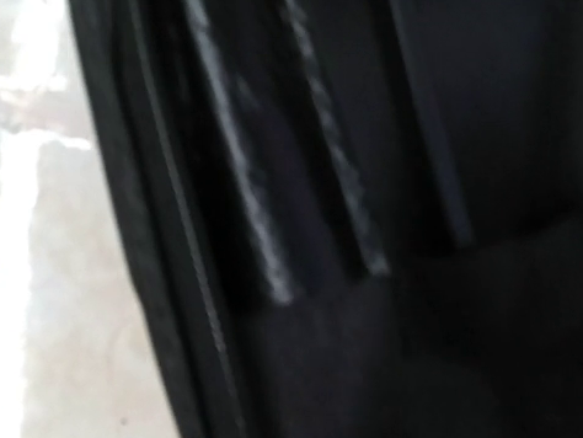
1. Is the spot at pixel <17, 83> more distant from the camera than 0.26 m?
No.
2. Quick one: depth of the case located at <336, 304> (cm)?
Approx. 9.8 cm.
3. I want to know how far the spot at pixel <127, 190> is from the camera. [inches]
Approx. 3.9 in.
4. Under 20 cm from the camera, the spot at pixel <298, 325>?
Yes.
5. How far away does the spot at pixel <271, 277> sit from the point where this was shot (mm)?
Approx. 96 mm.
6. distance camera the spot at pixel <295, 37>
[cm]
Approx. 9.8 cm.
